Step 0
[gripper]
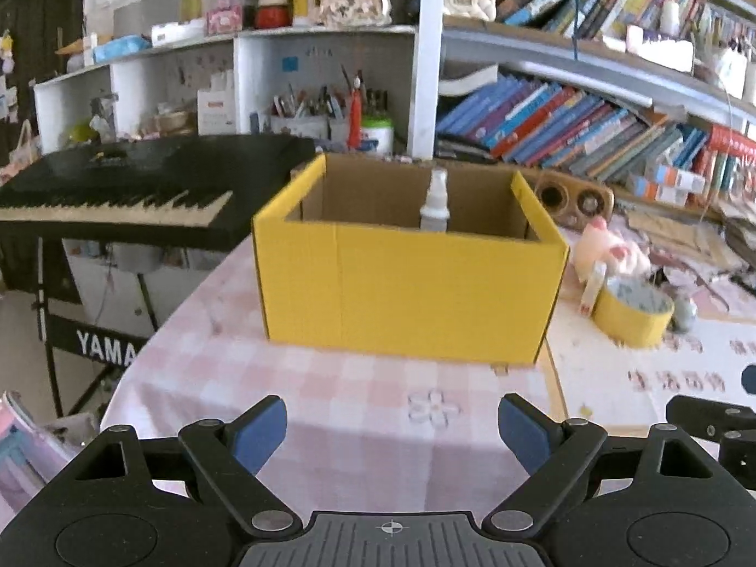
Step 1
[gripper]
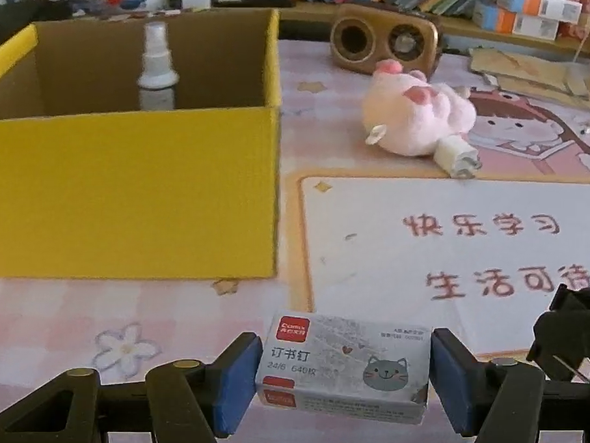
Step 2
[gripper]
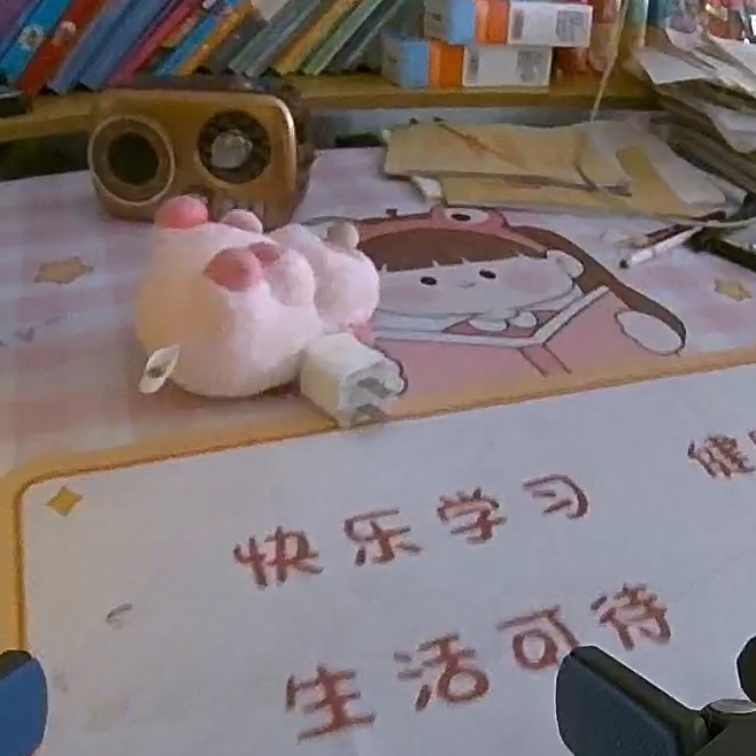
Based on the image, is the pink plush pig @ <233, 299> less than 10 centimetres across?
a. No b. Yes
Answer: b.
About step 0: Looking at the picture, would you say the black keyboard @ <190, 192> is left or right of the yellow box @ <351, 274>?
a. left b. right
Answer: a.
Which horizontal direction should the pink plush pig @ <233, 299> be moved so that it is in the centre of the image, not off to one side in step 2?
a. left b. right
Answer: b.
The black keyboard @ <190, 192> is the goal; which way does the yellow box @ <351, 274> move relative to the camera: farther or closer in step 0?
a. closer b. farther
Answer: b.
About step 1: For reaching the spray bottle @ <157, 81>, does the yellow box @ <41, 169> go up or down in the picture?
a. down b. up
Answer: b.
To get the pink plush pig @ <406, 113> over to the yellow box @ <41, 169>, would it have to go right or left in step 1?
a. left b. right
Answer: a.
